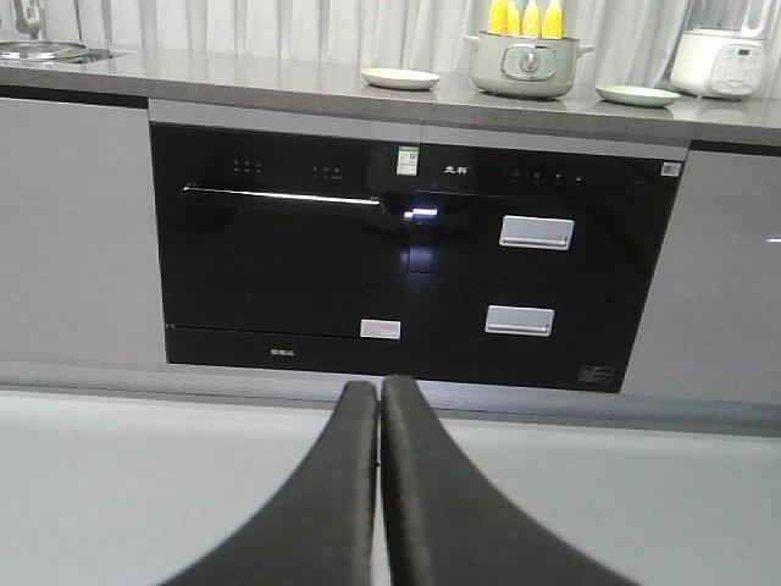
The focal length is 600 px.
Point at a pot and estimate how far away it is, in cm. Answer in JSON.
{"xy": [510, 64], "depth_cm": 136.2}
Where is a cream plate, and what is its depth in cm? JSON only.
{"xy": [392, 76], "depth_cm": 150.1}
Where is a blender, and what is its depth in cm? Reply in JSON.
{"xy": [720, 55], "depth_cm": 163.7}
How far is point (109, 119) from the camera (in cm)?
129.9
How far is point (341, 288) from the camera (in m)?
1.472
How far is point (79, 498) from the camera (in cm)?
126.8
